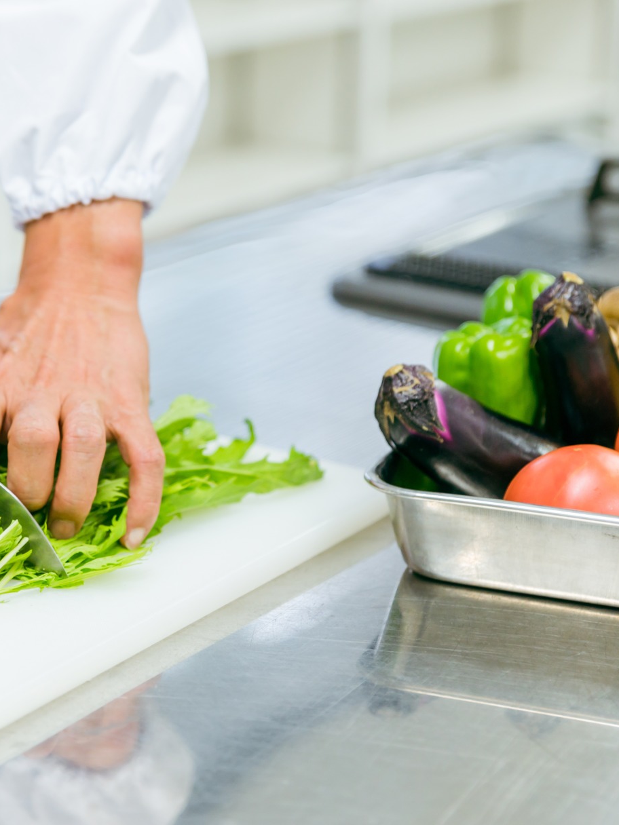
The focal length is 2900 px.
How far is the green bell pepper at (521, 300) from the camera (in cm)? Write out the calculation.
Endpoints: (486, 290), (552, 282)
Actual size ≈ 3.9 cm
Size in pixels = √((552 - 486)² + (290 - 282)²) = 66 px
Distance from the camera = focal length · actual size / size in pixels = 2900 · 3.9 / 66 = 171.4 cm
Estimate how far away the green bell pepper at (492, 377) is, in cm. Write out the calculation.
Endpoints: (518, 316), (518, 421)
Actual size ≈ 5.7 cm
Size in pixels = 421 - 316 = 105 px
Distance from the camera = focal length · actual size / size in pixels = 2900 · 5.7 / 105 = 157.4 cm
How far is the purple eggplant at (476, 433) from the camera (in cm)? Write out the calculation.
Endpoints: (387, 370), (539, 456)
Actual size ≈ 9.1 cm
Size in pixels = √((539 - 387)² + (456 - 370)²) = 175 px
Distance from the camera = focal length · actual size / size in pixels = 2900 · 9.1 / 175 = 150.8 cm
